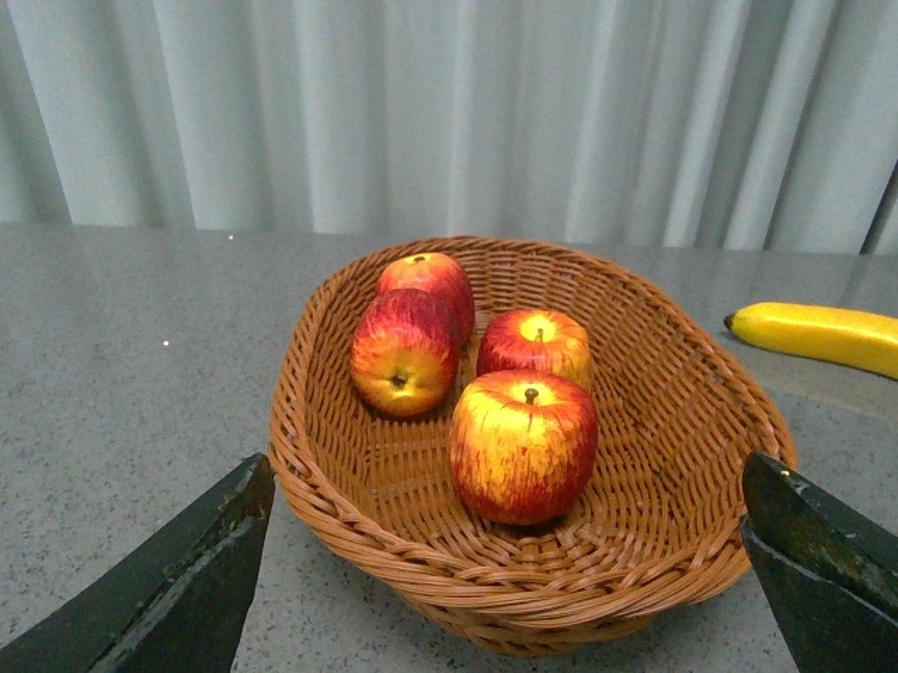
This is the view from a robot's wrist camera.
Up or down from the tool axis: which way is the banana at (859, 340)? Down
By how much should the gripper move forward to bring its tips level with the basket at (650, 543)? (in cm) Roughly 10.2 cm
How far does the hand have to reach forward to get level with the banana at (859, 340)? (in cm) Roughly 28.5 cm
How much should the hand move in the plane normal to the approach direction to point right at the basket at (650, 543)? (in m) 0.086 m to the right, 0.142 m down
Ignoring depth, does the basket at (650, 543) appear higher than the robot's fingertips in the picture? No
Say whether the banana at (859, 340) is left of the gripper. No
